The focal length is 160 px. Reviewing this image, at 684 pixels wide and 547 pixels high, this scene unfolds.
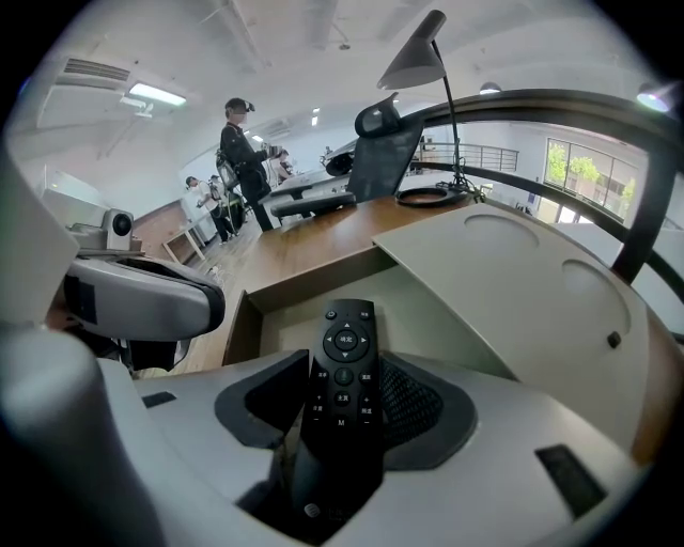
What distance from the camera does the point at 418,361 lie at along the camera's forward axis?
0.069 metres

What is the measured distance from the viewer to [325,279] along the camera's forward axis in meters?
0.164

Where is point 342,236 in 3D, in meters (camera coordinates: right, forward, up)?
(-0.003, 0.280, 0.064)

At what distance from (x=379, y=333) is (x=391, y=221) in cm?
22.8

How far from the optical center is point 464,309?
76mm

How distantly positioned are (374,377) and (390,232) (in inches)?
5.08

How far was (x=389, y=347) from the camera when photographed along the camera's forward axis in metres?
0.114

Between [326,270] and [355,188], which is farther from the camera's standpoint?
[355,188]

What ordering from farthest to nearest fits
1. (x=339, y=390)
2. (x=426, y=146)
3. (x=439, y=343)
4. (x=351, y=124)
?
(x=426, y=146), (x=351, y=124), (x=439, y=343), (x=339, y=390)

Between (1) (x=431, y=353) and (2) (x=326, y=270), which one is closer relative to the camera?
(1) (x=431, y=353)

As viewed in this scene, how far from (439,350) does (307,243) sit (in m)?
0.260

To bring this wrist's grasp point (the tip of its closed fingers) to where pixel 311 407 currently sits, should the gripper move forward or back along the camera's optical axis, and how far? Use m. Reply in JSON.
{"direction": "back", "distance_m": 0.030}

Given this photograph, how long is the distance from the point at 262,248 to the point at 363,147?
0.780 metres

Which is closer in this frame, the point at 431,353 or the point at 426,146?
the point at 431,353

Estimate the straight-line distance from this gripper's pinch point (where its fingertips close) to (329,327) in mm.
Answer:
16

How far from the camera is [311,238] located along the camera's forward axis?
0.988 feet

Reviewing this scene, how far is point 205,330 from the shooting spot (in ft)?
0.199

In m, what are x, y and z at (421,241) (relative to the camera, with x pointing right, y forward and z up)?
(0.068, 0.134, 0.027)

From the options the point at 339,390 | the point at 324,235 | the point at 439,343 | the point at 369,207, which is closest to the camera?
the point at 339,390

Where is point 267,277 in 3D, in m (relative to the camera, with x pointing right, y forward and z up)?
(-0.115, 0.228, -0.006)

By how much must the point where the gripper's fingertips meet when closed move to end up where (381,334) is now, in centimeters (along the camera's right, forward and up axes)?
(3.6, 1.7, 0.3)

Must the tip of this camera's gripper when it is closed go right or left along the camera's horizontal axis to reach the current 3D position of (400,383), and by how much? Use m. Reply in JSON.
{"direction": "right", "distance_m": 0.033}

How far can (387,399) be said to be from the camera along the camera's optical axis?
7.5 centimetres

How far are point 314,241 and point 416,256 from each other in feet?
0.671

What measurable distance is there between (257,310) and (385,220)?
0.263m

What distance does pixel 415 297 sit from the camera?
0.143 m

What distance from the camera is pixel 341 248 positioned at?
0.249 metres
